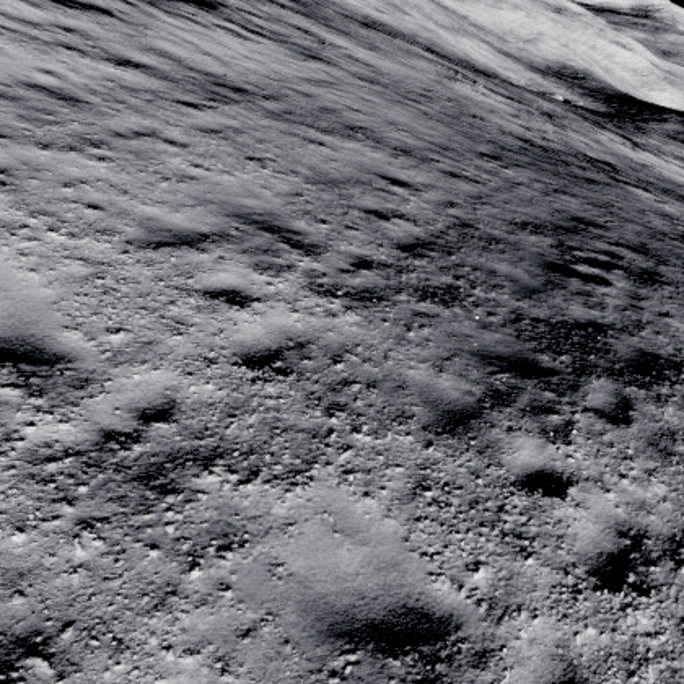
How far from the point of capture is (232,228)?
24.5ft

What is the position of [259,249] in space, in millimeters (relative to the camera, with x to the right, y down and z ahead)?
(-1104, -1201, 7295)

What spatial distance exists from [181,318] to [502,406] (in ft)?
12.5

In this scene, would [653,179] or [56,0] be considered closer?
[56,0]

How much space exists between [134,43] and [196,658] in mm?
12416

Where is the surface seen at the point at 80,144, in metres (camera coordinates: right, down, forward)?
(-3.69, -2.74, 7.87)

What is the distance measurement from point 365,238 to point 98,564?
6.36 m

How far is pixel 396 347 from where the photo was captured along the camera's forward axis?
6.52m

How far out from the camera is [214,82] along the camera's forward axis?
11944 mm

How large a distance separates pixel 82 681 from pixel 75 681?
36 mm

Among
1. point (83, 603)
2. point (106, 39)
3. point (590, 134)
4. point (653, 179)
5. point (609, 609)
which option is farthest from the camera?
point (590, 134)

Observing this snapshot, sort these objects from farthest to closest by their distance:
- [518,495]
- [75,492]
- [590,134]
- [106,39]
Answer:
[590,134] → [106,39] → [518,495] → [75,492]

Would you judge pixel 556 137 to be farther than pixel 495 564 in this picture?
Yes

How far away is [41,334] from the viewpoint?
16.4 feet

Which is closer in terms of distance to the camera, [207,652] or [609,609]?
[207,652]

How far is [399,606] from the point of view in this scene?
3.93m

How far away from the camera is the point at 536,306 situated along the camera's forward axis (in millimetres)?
8525

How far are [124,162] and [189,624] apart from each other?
6653 millimetres

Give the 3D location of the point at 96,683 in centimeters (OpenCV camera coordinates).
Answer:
(-151, 210, 301)

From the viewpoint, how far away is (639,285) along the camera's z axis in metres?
10.7

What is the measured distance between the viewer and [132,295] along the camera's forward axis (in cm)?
580

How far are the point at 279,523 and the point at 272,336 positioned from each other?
7.95 ft

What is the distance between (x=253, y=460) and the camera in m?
4.63
